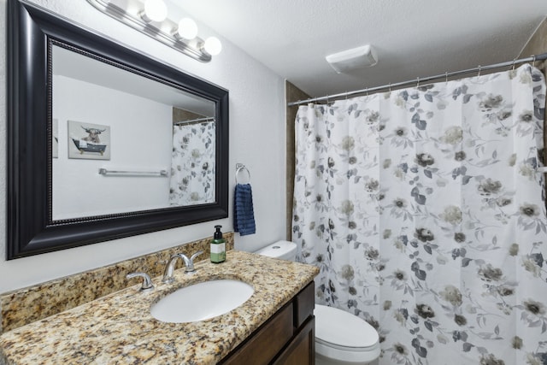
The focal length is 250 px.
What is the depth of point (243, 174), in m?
1.562
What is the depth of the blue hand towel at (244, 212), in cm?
151.1
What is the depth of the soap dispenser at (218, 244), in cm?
121.7
